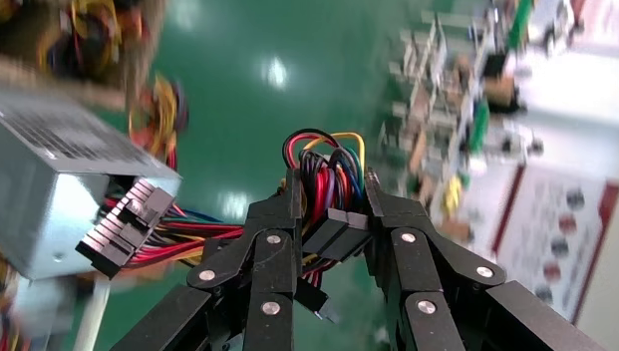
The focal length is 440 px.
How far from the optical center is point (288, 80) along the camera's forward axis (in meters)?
2.704

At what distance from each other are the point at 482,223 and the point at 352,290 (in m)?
4.693

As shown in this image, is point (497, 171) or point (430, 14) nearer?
point (430, 14)

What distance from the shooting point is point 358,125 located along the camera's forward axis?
388.4 cm

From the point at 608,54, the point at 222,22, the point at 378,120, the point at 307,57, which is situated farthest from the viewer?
the point at 608,54

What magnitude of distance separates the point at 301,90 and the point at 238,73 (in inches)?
27.07

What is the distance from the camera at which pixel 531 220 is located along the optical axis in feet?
27.471

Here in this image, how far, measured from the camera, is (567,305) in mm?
8186

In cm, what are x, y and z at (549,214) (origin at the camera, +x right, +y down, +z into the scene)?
(454.0, 74.7, 824.8)

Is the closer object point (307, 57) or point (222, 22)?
point (222, 22)

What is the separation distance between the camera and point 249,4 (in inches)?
85.28

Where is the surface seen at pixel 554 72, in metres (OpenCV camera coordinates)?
(4.476, -1.883, 7.988)

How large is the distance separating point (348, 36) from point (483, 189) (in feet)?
20.996

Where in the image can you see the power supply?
(27,175)

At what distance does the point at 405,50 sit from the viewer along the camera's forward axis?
4.345 metres

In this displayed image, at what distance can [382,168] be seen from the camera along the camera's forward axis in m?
4.822

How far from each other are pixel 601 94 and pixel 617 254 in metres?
2.896

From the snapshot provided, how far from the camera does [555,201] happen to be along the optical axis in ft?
26.886
